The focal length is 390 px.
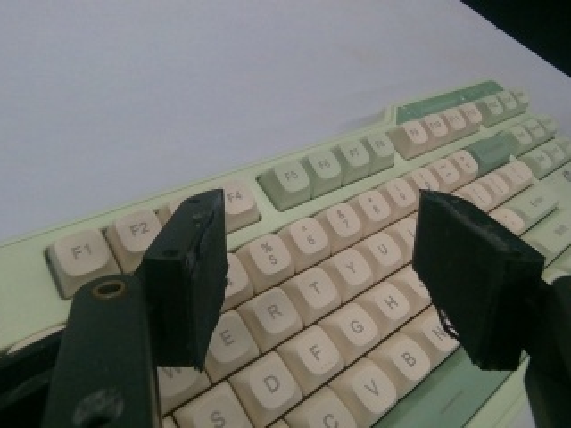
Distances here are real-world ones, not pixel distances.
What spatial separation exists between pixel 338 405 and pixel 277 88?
210 millimetres

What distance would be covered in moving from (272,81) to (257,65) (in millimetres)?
20

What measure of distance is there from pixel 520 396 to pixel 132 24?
0.311m

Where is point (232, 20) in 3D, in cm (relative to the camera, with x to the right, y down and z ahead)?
(-4.3, -15.6, 31.1)

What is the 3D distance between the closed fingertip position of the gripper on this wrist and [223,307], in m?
0.046

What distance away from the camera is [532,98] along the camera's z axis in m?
0.367

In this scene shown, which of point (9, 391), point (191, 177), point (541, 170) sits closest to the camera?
point (9, 391)

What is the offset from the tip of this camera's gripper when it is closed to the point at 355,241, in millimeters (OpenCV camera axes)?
(21, 10, 53)

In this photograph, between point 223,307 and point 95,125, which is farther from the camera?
point 95,125

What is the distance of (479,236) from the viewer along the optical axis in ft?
0.255

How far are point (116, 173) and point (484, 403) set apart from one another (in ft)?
0.610

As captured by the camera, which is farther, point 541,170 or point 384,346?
point 541,170

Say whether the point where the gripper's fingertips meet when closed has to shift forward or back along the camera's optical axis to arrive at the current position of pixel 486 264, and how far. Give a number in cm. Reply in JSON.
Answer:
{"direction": "back", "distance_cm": 3.7}

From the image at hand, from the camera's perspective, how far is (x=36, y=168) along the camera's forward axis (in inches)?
7.11

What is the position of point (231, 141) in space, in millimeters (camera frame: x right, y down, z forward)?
(-32, -42, 225)

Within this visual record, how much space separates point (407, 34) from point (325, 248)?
31.5 centimetres

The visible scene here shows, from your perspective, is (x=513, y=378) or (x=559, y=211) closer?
(x=513, y=378)

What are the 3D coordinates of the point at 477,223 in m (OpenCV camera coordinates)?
(0.040, 0.002, 0.082)

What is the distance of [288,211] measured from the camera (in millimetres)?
165

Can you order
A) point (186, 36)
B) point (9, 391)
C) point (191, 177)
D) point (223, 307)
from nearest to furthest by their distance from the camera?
point (9, 391), point (223, 307), point (191, 177), point (186, 36)

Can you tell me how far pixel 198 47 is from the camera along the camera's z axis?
275mm

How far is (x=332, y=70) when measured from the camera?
304 millimetres

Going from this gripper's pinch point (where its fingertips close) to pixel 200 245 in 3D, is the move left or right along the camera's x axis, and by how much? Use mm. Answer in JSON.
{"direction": "left", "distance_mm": 26}

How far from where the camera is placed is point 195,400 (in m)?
0.113

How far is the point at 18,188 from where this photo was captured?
0.564 feet

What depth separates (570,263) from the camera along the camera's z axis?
191 millimetres
